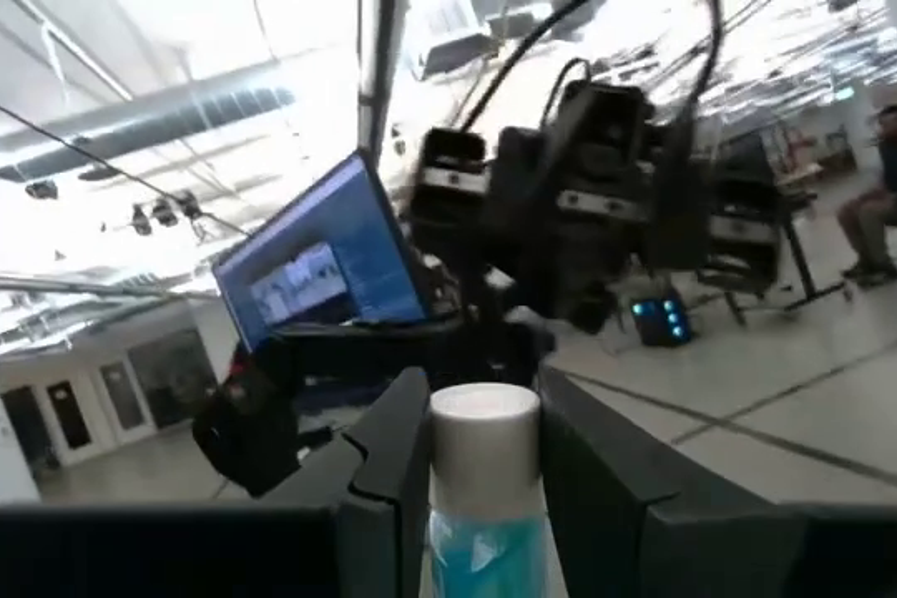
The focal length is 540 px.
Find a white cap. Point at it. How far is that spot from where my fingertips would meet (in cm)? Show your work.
Where the fingertips would meet: at (484, 391), depth ≈ 10.9 cm
White cap: at (485, 414), depth ≈ 9.7 cm
Forward = object depth − fingertip depth = 9.7 − 10.9 = -1.2 cm
Right of the fingertips ≈ -0.1 cm
Down from the fingertips ≈ 0.2 cm
Distance = √(forward² + right² + down²) = √((-1.2)² + (-0.1)² + 0.2²) = 1.2 cm
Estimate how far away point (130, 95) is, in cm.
324.6
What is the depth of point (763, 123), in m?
4.55
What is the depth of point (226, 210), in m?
4.88
